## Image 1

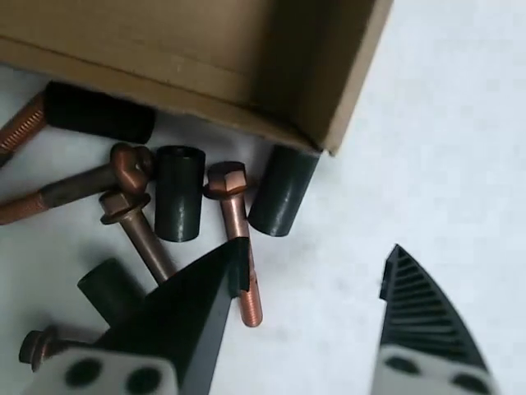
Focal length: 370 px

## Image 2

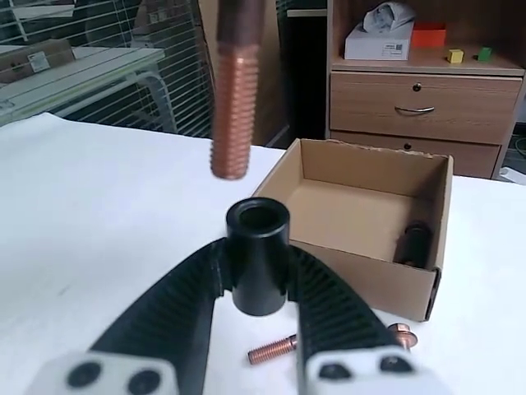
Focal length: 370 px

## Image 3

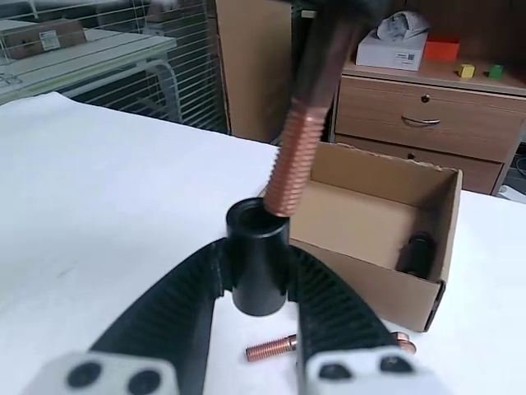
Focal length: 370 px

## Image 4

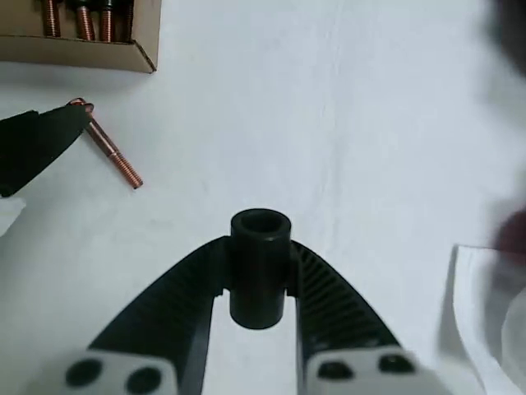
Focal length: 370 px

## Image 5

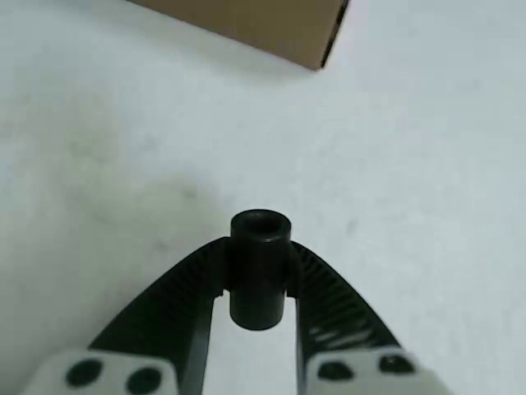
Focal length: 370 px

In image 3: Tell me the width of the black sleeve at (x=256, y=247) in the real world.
Just about 1.9 centimetres.
